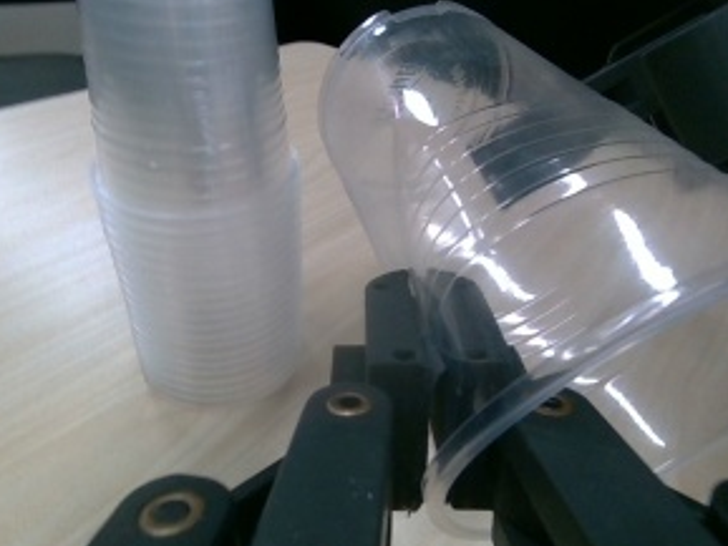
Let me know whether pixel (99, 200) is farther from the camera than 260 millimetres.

no

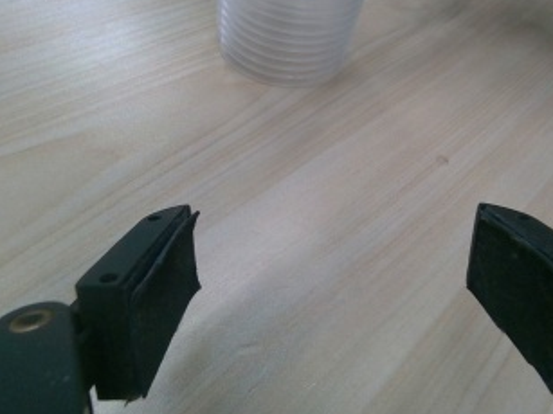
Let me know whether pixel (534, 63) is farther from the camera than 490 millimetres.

no

